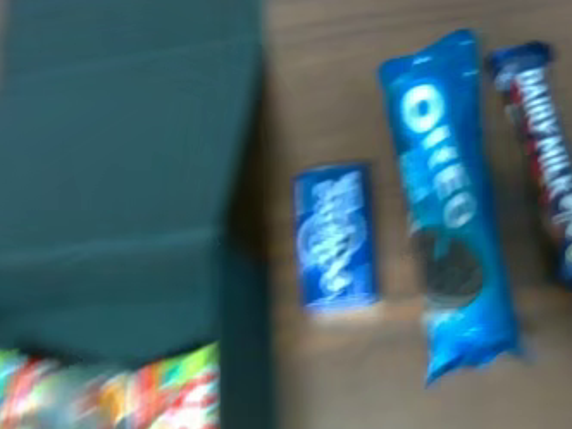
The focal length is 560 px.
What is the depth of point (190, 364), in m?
0.29
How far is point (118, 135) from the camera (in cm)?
31.0
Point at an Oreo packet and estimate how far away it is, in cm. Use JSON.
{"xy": [428, 78], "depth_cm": 30.2}
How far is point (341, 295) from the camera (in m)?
0.29
